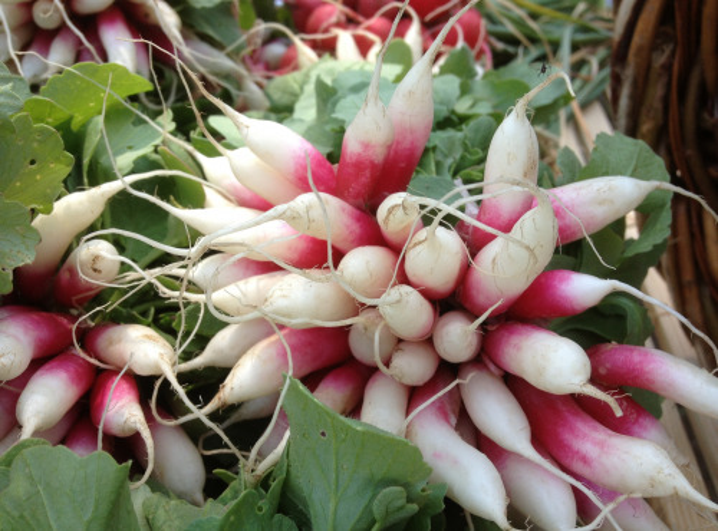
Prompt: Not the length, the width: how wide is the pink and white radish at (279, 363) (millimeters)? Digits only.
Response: 17

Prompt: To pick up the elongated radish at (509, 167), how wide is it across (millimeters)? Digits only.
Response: 17

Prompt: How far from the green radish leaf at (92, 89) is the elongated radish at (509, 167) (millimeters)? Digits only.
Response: 176

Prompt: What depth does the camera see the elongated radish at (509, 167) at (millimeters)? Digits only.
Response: 400

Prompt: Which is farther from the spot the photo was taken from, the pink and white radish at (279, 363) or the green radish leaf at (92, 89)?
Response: green radish leaf

